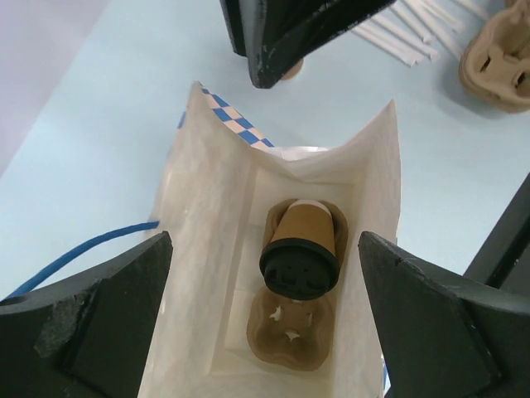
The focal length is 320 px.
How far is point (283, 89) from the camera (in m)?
0.483
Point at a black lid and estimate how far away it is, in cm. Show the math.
Pixel: (301, 269)
Edges: (260, 269), (339, 269)
Span in the image = 339 - 260 = 79 px
Real span ≈ 8.8 cm
Distance from the camera = focal length * real span / span in the image = 320 * 8.8 / 79 = 35.6 cm
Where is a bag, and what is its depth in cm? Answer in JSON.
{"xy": [221, 184], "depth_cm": 32.9}
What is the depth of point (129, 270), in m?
0.105
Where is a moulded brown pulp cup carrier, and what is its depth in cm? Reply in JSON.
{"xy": [493, 70], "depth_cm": 40.9}
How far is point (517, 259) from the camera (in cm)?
40.7
